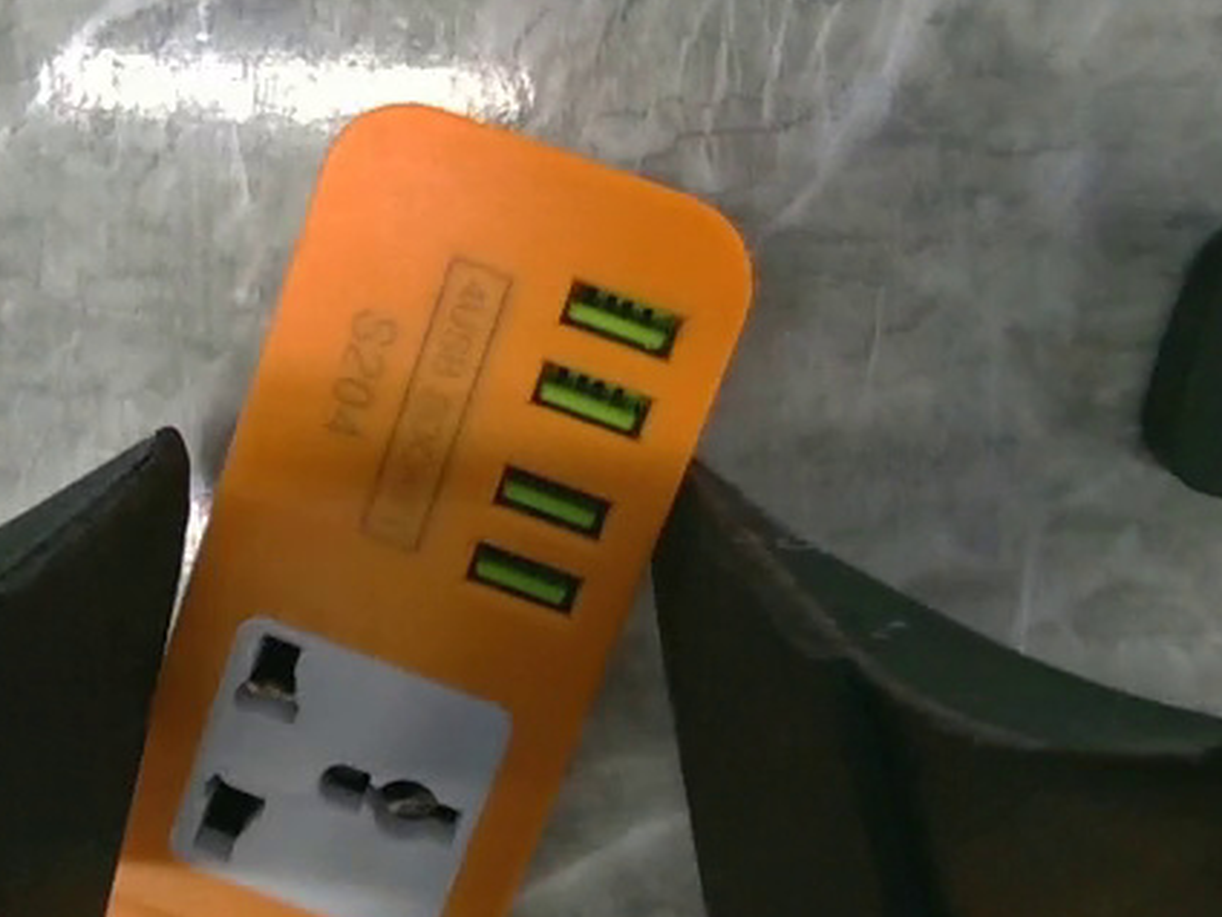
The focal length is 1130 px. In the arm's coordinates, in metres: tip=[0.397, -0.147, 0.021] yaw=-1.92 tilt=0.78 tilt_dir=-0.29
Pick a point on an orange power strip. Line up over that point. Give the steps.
Orange power strip: pixel (502, 338)
Spot straight below the gripper: (418, 473)
Error right in the picture ≈ 0.012 m
Error up in the picture ≈ 0.020 m
Picture right, in the arm's axes = (cos(yaw), sin(yaw)) = (cos(-1.92), sin(-1.92)) = (-0.342, -0.940)
Picture up, in the arm's axes = (-sin(yaw), cos(yaw)) = (0.940, -0.342)
Move = error right × picture right + error up × picture up = 0.012 × (-0.342, -0.940) + 0.020 × (0.940, -0.342) = (0.015, -0.018) m
Target = tip + move = (0.397, -0.147) + (0.015, -0.018) = (0.412, -0.165) m
Distance to move = √(0.015² + (-0.018)²) = 0.023 m
Lined up before the move (within 0.02 m)? 0.023 ≥ 0.02, so no
